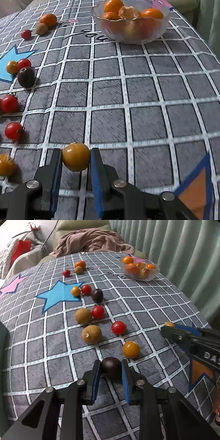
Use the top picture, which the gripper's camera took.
Point (193, 77) lies at roughly 185 mm from the camera.
Point (193, 77) and point (119, 39) sit about 120 mm from each other.
The camera depth at the yellow-orange tomato @ (75, 157) is 108 mm.
Looking through the camera, point (119, 39) is about 229 mm away.
Seen from the camera, point (54, 201) lies at a depth of 68 mm.
